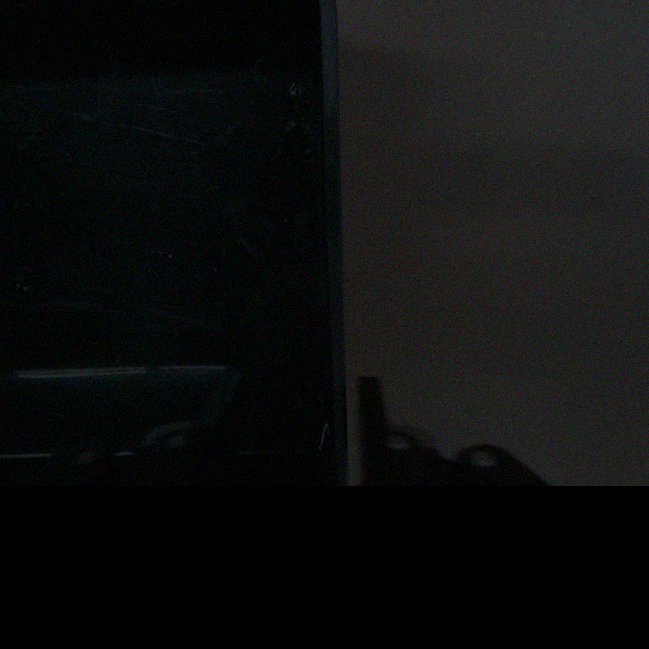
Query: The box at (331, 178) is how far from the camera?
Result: 0.118 m
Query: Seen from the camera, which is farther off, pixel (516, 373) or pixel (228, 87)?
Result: pixel (516, 373)
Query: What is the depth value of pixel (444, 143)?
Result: 0.207 m
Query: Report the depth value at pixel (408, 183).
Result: 0.214 m
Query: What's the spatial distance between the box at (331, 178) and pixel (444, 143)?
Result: 0.107 m
